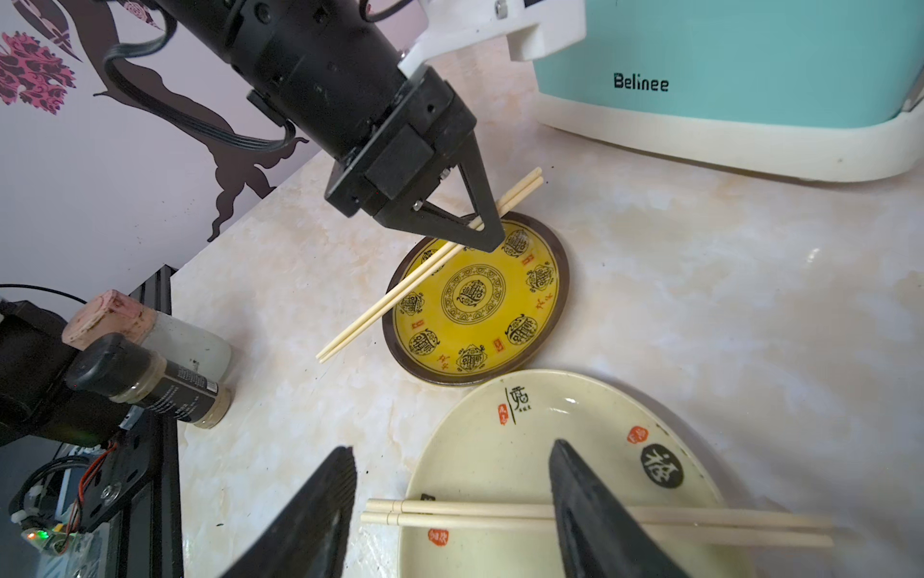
how far r the fingers from the cream plate at [575, 415]
roughly 11.2 centimeters

For alignment with the yellow plate at [504, 316], what lateral step should the arm take?
It's 3.8 centimeters right.

Along the tool's pointing axis, how far past the tip is the yellow plate at [504, 316]?
14.0 centimeters from the fingertips.

